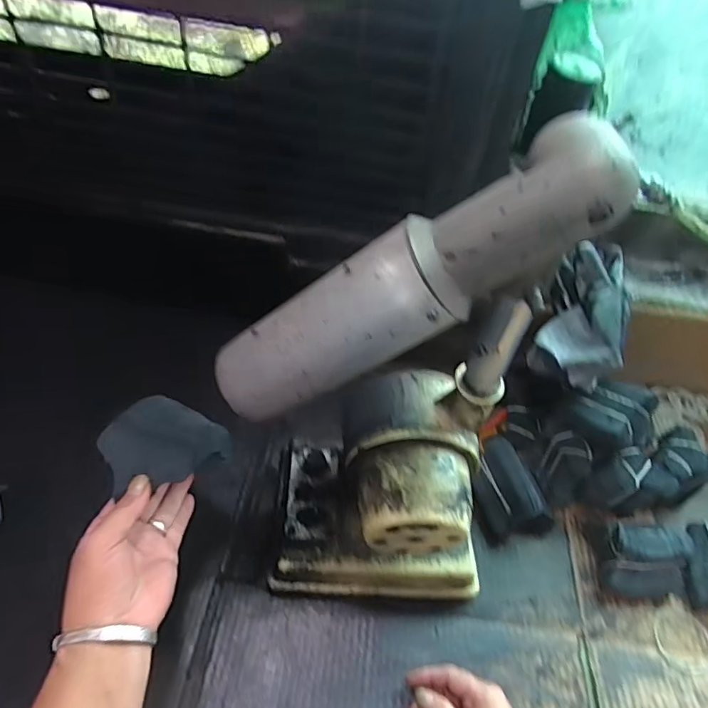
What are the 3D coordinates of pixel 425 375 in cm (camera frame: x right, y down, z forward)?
(6.6, 2.0, 46.5)

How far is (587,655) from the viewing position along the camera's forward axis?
511 mm

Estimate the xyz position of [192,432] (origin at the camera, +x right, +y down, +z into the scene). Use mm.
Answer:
(-132, 64, 409)

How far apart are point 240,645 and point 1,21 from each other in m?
0.660

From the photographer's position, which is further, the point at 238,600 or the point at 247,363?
the point at 238,600

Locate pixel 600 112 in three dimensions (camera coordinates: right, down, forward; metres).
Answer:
(0.268, -0.263, 0.545)

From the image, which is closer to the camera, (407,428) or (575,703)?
(407,428)

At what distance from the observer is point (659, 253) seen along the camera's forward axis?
691mm

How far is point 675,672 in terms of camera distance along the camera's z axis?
507 millimetres

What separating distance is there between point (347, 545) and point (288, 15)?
1.998 feet

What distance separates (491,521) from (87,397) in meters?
0.706

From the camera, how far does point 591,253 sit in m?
0.585

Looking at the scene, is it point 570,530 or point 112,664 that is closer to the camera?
point 112,664

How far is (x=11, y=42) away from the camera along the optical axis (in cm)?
50.3

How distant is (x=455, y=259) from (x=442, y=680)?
1.316 ft

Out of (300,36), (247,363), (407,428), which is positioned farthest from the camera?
(300,36)

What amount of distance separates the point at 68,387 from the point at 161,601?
62.6 cm

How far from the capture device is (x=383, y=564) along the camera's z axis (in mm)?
500

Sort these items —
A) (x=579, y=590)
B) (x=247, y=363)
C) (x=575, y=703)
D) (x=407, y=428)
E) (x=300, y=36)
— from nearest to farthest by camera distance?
(x=247, y=363) < (x=407, y=428) < (x=575, y=703) < (x=579, y=590) < (x=300, y=36)

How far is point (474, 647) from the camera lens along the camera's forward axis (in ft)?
1.664

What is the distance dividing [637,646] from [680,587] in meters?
0.085

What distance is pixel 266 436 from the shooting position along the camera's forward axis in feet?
2.077

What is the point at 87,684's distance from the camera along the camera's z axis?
313 mm
